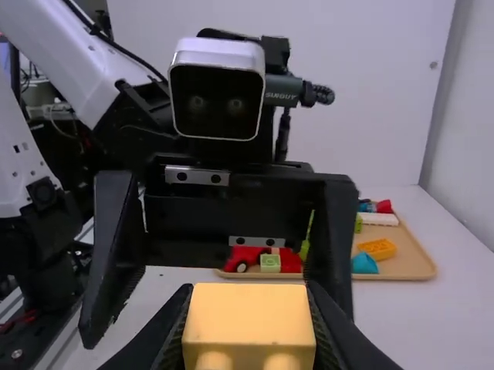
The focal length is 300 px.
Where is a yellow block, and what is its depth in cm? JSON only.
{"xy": [242, 327], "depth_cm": 7.1}
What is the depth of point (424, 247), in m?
0.563
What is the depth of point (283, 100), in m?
0.146
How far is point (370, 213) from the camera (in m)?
0.659
